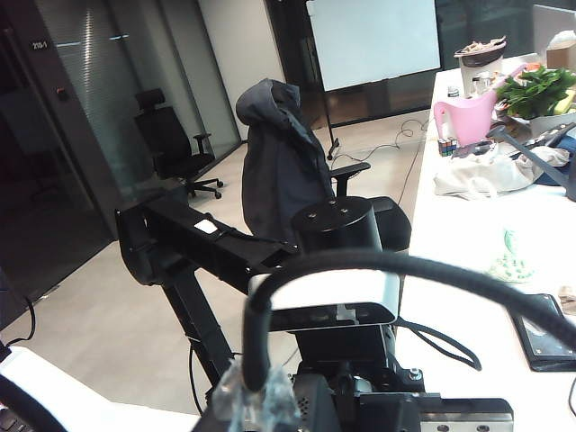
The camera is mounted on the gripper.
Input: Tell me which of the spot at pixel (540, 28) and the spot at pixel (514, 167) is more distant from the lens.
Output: The spot at pixel (540, 28)
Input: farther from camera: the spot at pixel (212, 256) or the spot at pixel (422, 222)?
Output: The spot at pixel (422, 222)
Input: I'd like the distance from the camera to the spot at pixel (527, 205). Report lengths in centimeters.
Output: 114 cm
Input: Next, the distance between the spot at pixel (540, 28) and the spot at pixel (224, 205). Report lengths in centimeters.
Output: 286 cm
